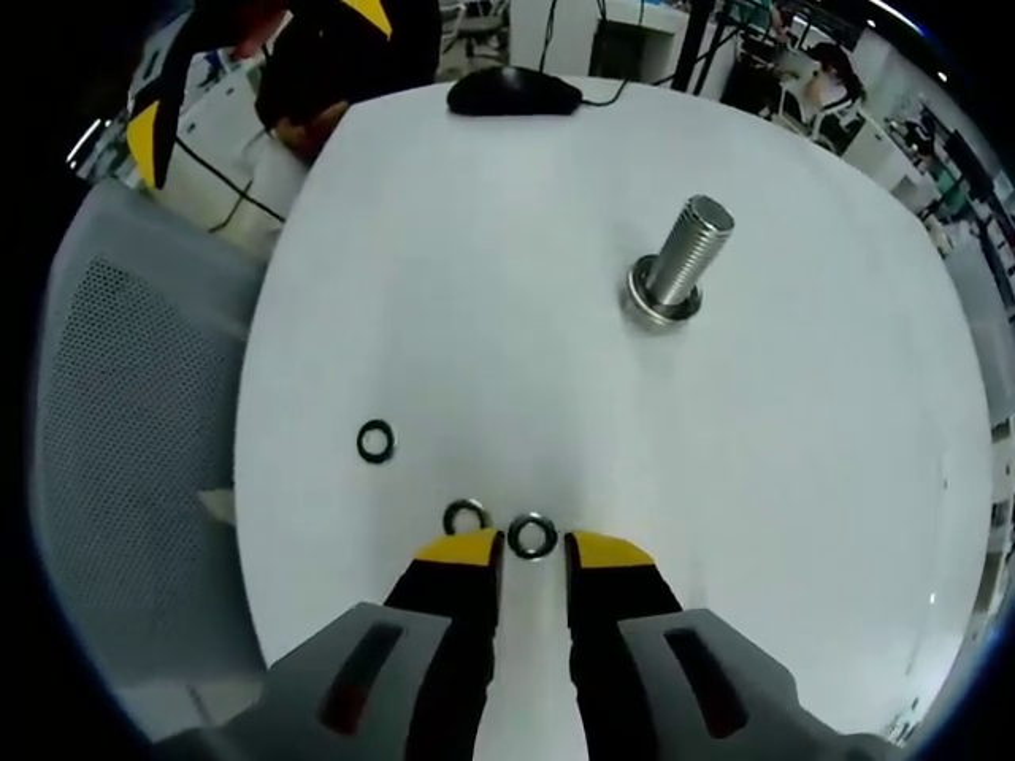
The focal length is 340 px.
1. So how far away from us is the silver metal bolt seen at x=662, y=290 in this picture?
I'd estimate 13 centimetres.
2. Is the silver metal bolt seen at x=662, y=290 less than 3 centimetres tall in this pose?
No
